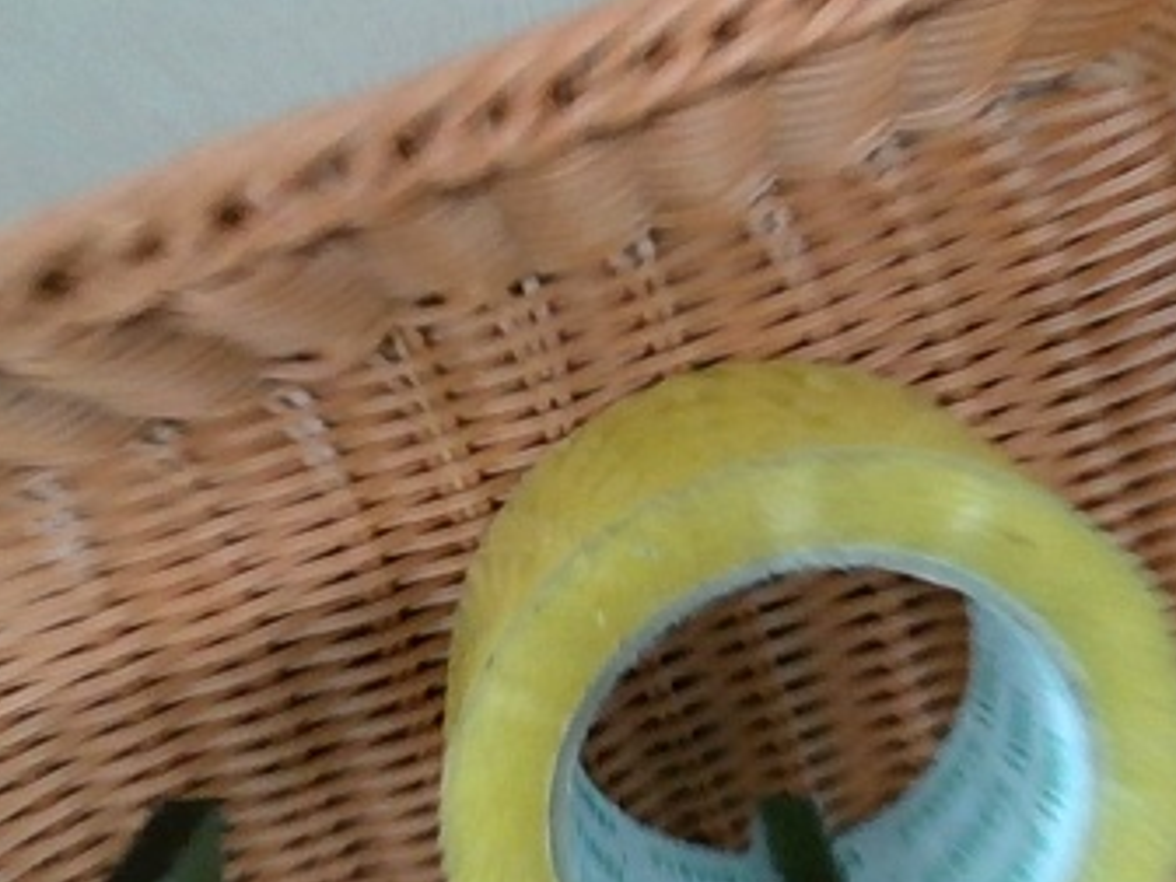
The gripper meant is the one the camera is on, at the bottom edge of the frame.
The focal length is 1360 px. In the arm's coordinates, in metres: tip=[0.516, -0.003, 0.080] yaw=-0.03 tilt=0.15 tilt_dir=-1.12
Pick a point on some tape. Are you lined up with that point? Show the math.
Tape: at (1037, 841)
Where the gripper would land: (484, 778)
Error right in the image ≈ 0.086 m
Error up in the image ≈ -0.026 m
Image right, in the arm's axes = (cos(yaw), sin(yaw)) = (cos(-0.03), sin(-0.03)) = (1.000, -0.030)
Image up, in the arm's axes = (-sin(yaw), cos(yaw)) = (0.030, 1.000)
Move = error right * image right + error up * image up = 0.086 * (1.000, -0.030) + (-0.026) * (0.030, 1.000) = (0.085, -0.029) m
Target = tip + move = (0.516, -0.003) + (0.085, -0.029) = (0.601, -0.032) m
Distance to move = sqrt(0.085^2 + (-0.029)^2) = 0.090 m
Lined up (within 0.02 m)? 0.090 >= 0.02, so no
